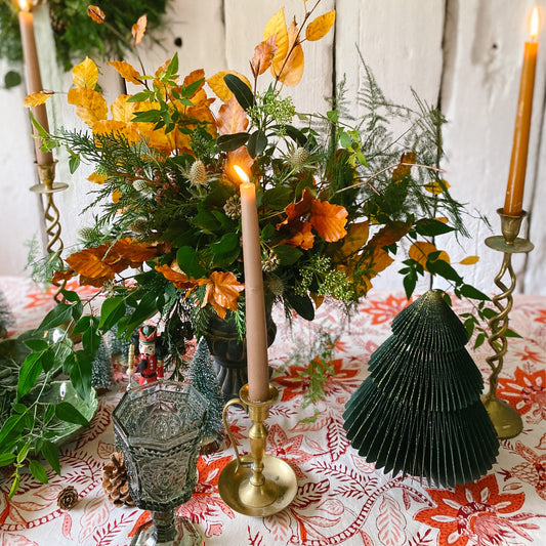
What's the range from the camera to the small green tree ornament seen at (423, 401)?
38.2 inches
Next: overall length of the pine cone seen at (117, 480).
2.3 inches
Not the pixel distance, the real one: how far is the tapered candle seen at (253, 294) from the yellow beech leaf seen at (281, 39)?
11.5 inches
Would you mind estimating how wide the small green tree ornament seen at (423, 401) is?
5.9 inches
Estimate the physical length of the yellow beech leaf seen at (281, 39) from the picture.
2.8 inches
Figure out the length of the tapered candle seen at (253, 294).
9.3 inches
